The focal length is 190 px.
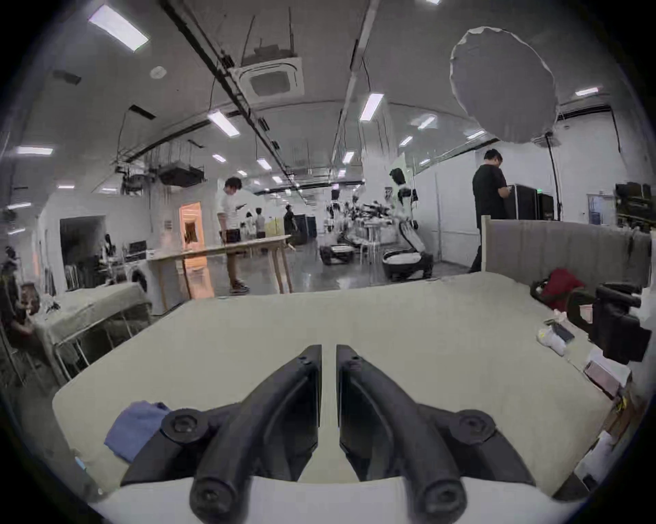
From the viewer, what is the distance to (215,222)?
612.4 centimetres

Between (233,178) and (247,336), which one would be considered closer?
(247,336)

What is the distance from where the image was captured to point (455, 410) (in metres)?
0.250

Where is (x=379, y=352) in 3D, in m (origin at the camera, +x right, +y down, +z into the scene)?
(0.145, 0.253, 0.500)

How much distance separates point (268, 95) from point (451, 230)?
3.881 meters

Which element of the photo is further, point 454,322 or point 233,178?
point 233,178

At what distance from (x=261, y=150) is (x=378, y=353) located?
7.981 m

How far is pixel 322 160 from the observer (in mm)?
7503

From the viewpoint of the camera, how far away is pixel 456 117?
504.1cm

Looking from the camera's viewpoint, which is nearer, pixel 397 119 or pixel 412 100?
pixel 412 100

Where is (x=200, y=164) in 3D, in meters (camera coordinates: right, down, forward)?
(-5.028, -3.858, 5.920)

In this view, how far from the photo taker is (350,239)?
16.463 ft

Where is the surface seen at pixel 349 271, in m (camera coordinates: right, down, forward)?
(0.373, 0.157, 3.372)

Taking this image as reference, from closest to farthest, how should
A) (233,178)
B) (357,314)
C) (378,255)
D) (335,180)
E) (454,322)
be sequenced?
(454,322) < (357,314) < (233,178) < (378,255) < (335,180)

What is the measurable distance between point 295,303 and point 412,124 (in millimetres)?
7957

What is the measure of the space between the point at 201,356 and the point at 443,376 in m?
0.708

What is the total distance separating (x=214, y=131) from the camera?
5.172 metres

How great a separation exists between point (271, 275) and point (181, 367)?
343.5 centimetres

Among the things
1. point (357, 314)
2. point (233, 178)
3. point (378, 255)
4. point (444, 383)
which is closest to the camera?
point (444, 383)

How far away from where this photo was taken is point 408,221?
96.53 inches

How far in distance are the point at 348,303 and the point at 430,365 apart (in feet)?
1.689

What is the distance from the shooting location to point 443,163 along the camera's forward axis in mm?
2599

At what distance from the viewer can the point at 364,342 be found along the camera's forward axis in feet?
1.828
